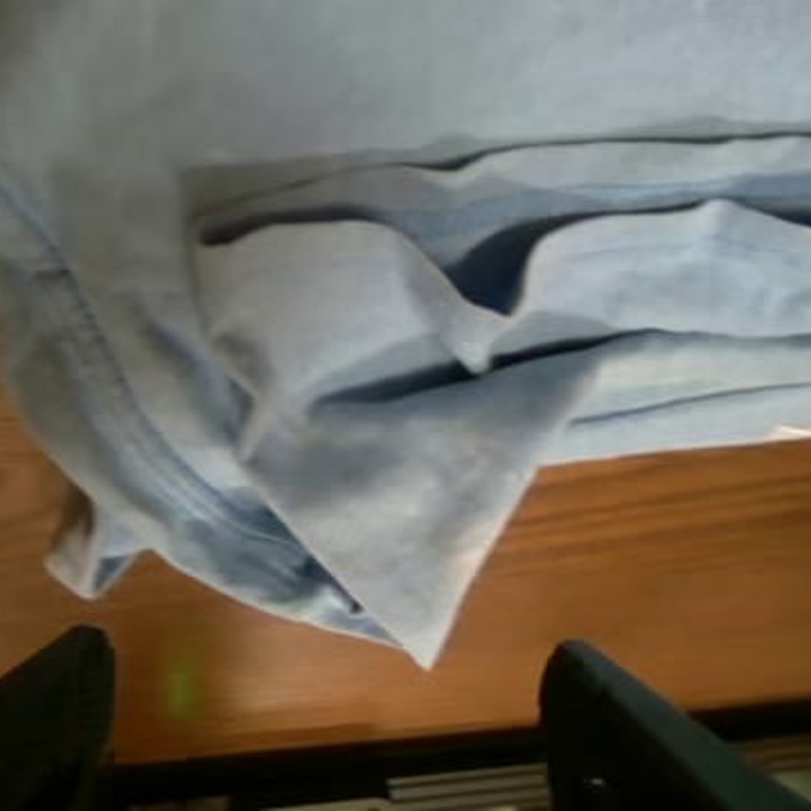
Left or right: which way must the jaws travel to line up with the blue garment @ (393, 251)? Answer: right
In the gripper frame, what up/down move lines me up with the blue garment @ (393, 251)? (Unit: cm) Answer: up 3.7cm
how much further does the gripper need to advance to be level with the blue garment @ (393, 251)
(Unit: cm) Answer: around 6.8cm
